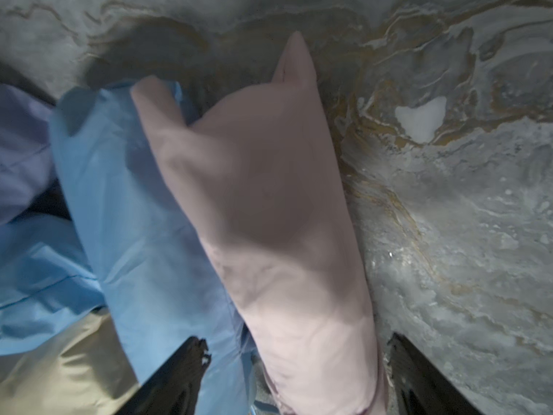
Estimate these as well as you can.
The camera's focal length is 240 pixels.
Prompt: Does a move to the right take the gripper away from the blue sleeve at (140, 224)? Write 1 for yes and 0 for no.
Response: 1

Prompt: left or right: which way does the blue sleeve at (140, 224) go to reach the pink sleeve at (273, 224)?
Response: Right.

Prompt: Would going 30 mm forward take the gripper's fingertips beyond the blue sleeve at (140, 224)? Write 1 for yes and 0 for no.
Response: 1

